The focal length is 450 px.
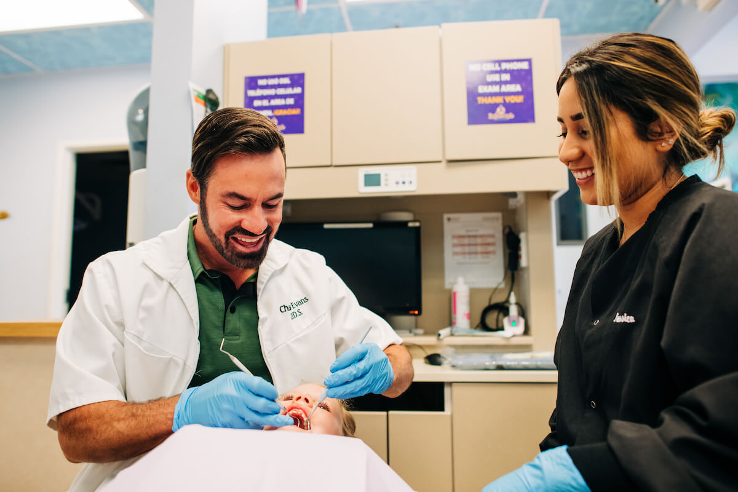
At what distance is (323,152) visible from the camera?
1.90 metres

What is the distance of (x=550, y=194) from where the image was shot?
1.90 meters

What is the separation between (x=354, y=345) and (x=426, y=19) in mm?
2495

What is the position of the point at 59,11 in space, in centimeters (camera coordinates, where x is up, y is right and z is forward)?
(144, -190, 276)

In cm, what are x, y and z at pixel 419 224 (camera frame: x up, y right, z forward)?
(10, 23, 202)

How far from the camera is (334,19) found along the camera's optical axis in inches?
115

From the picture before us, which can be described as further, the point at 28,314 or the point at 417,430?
the point at 28,314

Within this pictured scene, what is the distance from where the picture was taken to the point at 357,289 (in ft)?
6.58

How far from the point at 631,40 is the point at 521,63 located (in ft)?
3.59

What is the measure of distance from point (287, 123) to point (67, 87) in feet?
8.92

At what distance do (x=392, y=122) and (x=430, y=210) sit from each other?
0.48m

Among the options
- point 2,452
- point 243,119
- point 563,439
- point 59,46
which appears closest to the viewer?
point 563,439

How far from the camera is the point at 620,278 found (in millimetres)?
861

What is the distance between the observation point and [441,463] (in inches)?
62.4

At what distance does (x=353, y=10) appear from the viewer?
9.23ft

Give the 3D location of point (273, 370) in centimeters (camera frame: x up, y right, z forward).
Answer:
(-33, -25, 120)

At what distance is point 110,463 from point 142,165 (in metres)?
1.25

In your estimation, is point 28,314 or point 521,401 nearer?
point 521,401

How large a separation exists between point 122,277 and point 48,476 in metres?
0.86

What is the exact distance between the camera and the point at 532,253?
6.22 feet

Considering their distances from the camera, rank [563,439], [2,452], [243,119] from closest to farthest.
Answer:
[563,439], [243,119], [2,452]

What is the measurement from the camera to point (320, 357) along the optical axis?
128 cm

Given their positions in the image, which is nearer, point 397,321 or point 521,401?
point 521,401
